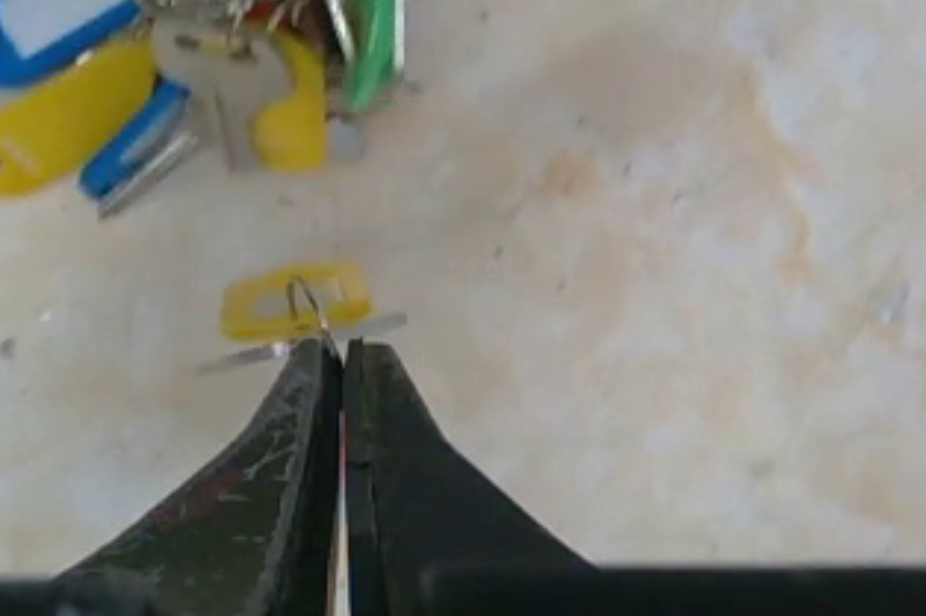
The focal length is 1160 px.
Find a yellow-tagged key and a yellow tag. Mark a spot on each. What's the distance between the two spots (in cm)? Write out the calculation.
Yellow-tagged key: at (30, 142), depth ≈ 23.2 cm
Yellow tag: at (266, 310), depth ≈ 24.5 cm
Offset across the image ≈ 5.8 cm
Depth offset = 24.5 - 23.2 = 1.3 cm
Distance = sqrt(offset across the image^2 + depth offset^2) = sqrt(5.8^2 + 1.3^2) = 5.9 cm
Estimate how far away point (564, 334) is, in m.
0.260
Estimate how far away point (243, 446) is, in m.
0.104
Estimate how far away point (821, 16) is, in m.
0.277
